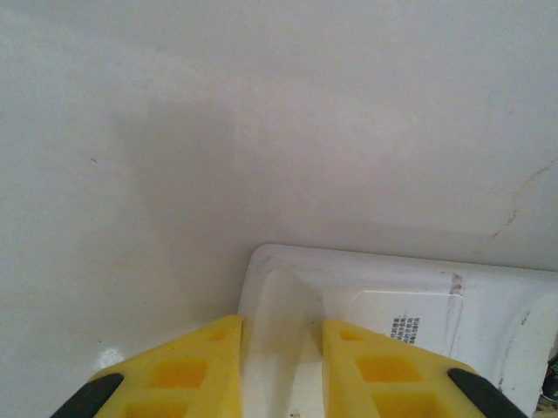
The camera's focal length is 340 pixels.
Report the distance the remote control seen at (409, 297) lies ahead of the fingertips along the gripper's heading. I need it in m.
0.009m.
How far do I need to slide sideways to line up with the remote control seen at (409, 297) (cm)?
Right 3.6cm.
